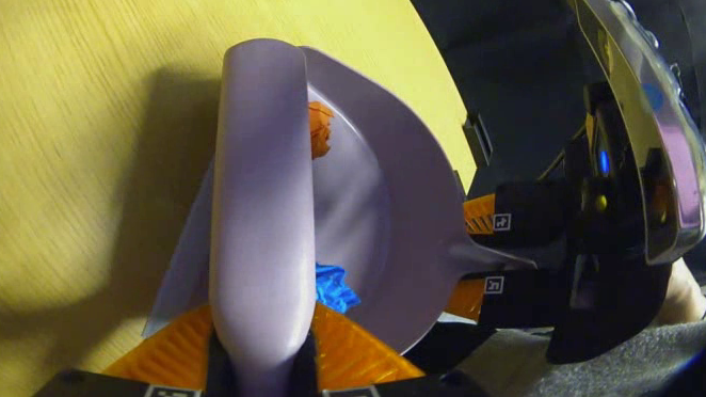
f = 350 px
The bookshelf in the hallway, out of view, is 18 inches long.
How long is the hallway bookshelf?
18 inches

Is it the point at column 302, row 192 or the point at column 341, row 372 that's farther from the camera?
point at column 302, row 192

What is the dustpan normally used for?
It is used to collect swept-up dirt and debris.

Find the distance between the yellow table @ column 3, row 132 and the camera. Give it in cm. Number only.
9.3

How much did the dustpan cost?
I can't tell its price from the photo.

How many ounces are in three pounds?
There are 48 ounces in three pounds.

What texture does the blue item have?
Crumpled and wrinkled

